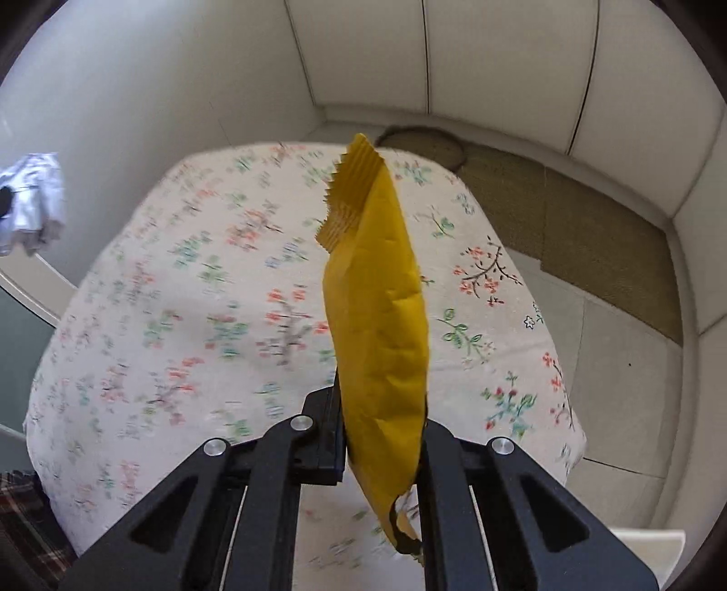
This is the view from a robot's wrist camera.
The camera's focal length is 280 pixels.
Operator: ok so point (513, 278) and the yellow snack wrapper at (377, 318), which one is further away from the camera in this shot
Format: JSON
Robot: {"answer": "point (513, 278)"}
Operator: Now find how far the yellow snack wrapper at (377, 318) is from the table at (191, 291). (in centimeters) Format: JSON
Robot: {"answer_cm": 22.3}
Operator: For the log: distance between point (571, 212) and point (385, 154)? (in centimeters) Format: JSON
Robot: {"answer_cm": 56.5}
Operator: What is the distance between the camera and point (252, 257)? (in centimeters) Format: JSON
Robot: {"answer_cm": 22.8}
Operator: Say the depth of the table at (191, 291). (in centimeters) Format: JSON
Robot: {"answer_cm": 22.3}
